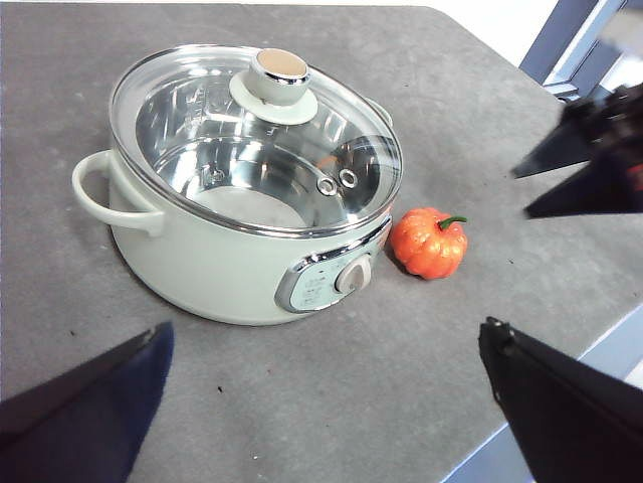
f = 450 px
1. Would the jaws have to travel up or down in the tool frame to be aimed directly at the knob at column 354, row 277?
down
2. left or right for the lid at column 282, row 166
left
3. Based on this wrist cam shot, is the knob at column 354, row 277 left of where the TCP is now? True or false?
False.
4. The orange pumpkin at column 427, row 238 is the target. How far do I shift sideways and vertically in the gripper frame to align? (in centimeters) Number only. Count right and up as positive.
(10.4, -9.4)
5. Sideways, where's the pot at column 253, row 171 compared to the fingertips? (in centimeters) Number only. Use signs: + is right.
-8.3
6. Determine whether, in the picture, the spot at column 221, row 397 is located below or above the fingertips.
Below.
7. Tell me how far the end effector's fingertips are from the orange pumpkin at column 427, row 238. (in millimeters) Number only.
365
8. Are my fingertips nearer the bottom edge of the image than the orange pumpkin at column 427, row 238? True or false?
True.
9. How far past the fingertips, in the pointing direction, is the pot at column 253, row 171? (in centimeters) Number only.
38.1
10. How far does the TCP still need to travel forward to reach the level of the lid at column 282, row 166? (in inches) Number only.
14.8
